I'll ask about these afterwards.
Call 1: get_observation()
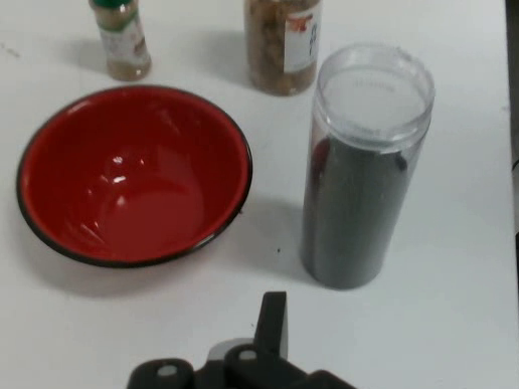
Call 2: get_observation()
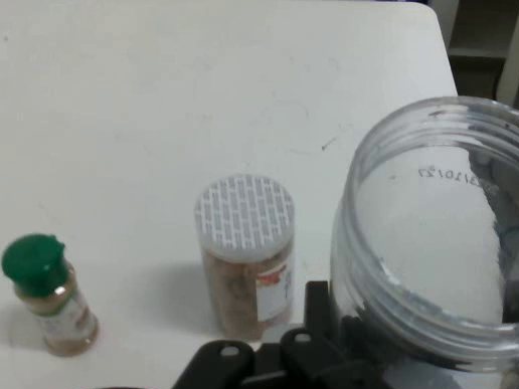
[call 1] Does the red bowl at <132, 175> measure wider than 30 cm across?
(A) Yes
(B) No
B
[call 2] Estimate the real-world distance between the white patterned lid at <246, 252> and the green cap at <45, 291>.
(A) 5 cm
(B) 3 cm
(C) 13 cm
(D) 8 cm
C
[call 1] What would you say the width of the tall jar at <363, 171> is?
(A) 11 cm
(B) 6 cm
B
